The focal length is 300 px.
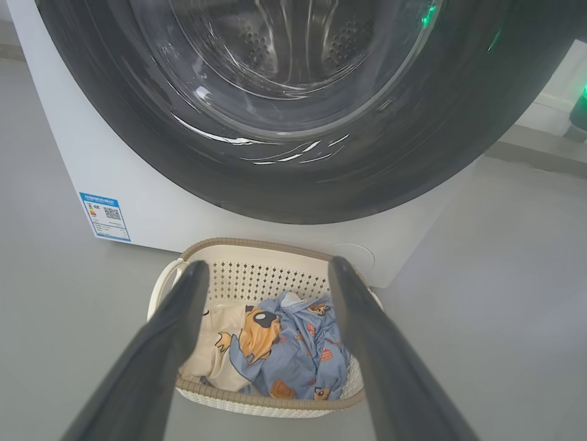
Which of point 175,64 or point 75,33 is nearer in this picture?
point 75,33

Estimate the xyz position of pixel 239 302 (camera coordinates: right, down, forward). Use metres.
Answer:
(-0.088, 0.134, 0.499)

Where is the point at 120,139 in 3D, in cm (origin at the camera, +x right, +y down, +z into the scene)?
(-23.1, -10.8, 39.0)

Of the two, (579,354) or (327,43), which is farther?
(579,354)

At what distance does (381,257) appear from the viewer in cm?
52.7

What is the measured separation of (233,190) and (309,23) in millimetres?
216

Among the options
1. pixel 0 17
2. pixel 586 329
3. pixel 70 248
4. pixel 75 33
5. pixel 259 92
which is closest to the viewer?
pixel 75 33

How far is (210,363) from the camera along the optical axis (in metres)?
0.376

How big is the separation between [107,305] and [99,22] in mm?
405

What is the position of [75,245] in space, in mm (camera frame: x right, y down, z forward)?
(-406, 48, 541)

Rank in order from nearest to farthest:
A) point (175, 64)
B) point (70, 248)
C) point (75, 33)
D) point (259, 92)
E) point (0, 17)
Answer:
point (75, 33) → point (175, 64) → point (259, 92) → point (70, 248) → point (0, 17)

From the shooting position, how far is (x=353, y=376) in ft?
1.343

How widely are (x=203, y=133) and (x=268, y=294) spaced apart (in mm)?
284

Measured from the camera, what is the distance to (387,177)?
1.181ft

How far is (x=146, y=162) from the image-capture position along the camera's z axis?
0.415 metres

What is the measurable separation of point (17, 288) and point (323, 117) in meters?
0.551

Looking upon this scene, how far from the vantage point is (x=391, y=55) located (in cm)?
32.1

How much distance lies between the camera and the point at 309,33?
337 mm

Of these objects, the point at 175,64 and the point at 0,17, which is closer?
the point at 175,64

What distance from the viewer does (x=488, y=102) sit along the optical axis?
0.290 m

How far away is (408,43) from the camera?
306 mm

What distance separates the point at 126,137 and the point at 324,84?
250 mm

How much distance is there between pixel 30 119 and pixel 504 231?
4.348 feet
